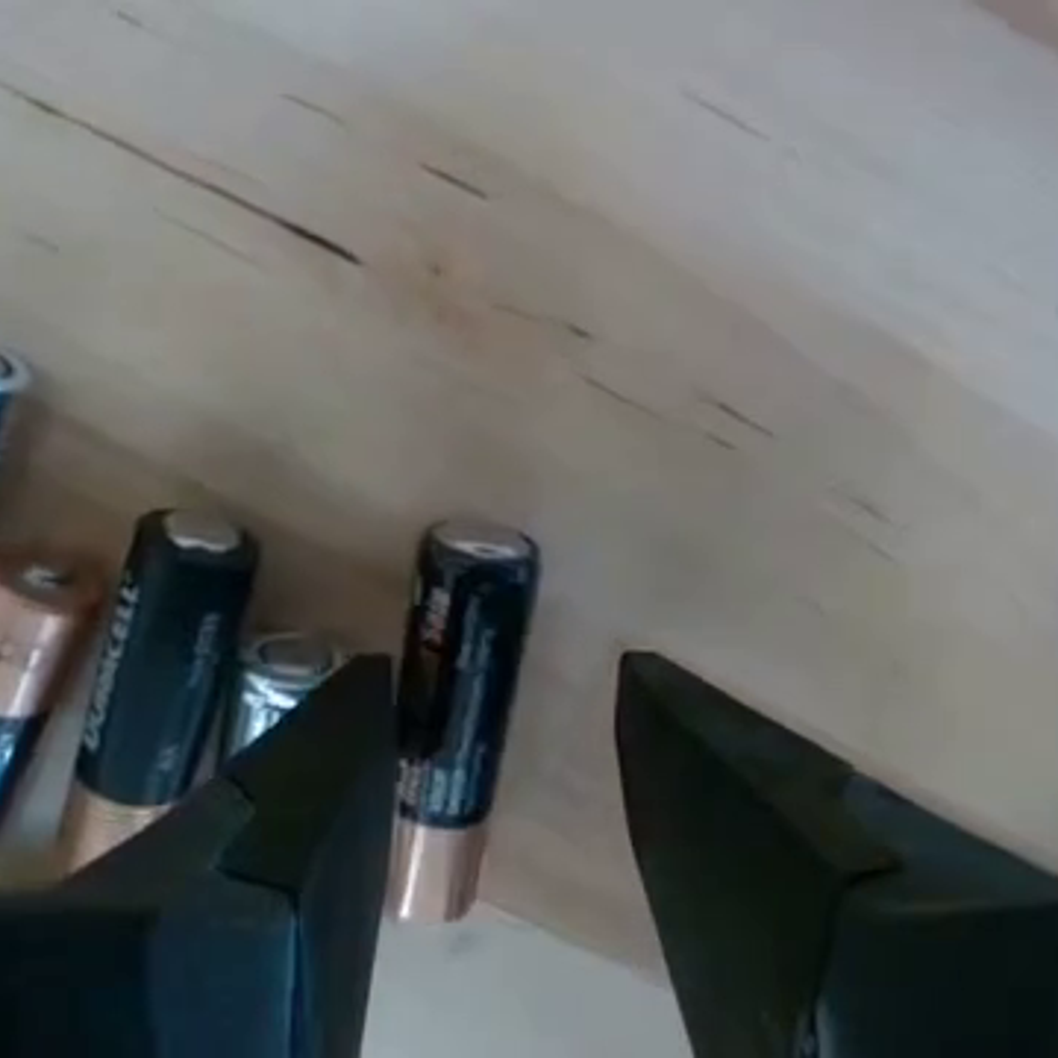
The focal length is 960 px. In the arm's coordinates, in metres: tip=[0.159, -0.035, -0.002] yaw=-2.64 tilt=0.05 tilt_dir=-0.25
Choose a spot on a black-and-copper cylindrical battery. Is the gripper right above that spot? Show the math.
Black-and-copper cylindrical battery: at (477, 559)
Going straight down, the gripper lands at: (500, 702)
Error right in the image ≈ -0.003 m
Error up in the image ≈ 0.017 m
Image right, in the arm's axes = (cos(yaw), sin(yaw)) = (cos(-2.64), sin(-2.64)) = (-0.877, -0.481)
Image up, in the arm's axes = (-sin(yaw), cos(yaw)) = (0.481, -0.877)
Move = error right × image right + error up × image up = -0.003 × (-0.877, -0.481) + 0.017 × (0.481, -0.877) = (0.011, -0.013) m
Target = tip + move = (0.159, -0.035) + (0.011, -0.013) = (0.170, -0.048) m
Distance to move = √(0.011² + (-0.013)²) = 0.017 m
Lined up (within 0.02 m)? 0.017 < 0.02, so yes
